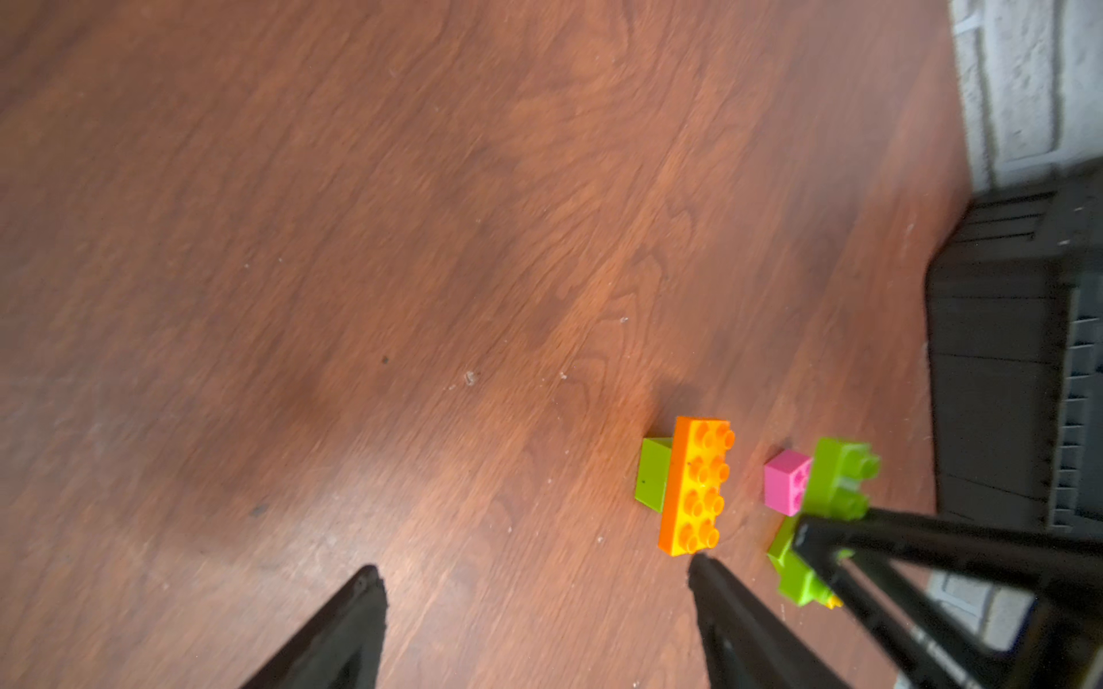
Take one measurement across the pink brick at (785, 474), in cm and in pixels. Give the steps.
Physical size ≈ 4.2 cm
Edge pixels: (775, 510), (793, 451)
Apparent size = sqrt((793 - 775)^2 + (510 - 451)^2) = 62 px
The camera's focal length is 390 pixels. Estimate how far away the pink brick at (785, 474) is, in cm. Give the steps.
Distance = focal length * physical size / apparent size = 390 * 4.2 / 62 = 26.4 cm
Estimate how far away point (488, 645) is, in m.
0.174
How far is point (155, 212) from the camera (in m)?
0.103
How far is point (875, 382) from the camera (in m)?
0.366
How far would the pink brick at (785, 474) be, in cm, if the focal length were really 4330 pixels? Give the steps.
Distance = focal length * physical size / apparent size = 4330 * 4.2 / 62 = 293.3 cm
